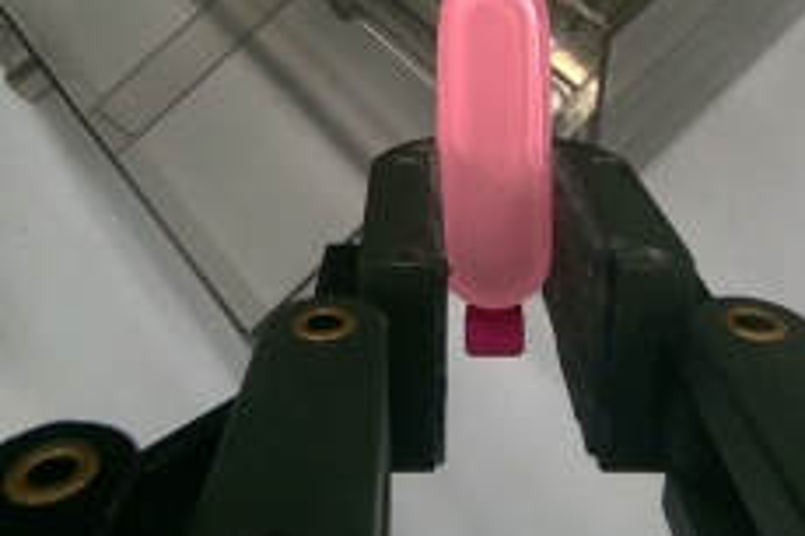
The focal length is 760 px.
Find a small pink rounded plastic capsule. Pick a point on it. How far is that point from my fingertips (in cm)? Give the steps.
Where the fingertips would meet: pixel (492, 208), depth ≈ 11.2 cm
Small pink rounded plastic capsule: pixel (491, 15), depth ≈ 8.6 cm
Forward = object depth − fingertip depth = 8.6 − 11.2 = -2.6 cm
Right of the fingertips ≈ -0.2 cm
Down from the fingertips ≈ -2.3 cm
Straight-line distance = √(forward² + right² + down²) = √((-2.6)² + (-0.2)² + (-2.3)²) = 3.5 cm
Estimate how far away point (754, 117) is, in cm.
23.4
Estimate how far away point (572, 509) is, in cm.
20.0
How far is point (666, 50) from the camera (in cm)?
16.6
